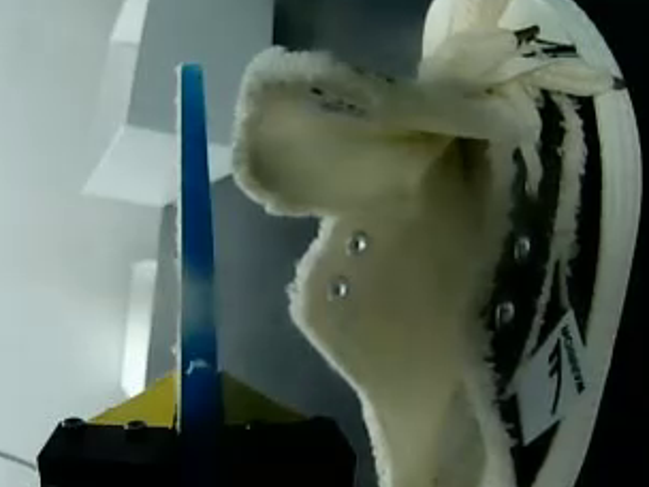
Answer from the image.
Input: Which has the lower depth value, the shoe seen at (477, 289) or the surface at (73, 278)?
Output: shoe seen at (477, 289)
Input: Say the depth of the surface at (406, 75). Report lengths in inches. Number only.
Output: 11.0
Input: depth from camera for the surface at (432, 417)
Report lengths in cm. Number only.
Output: 17.1
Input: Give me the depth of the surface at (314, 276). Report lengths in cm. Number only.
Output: 16.5
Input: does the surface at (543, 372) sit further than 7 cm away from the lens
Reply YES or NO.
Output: YES.
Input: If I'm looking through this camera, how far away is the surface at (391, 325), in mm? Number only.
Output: 170
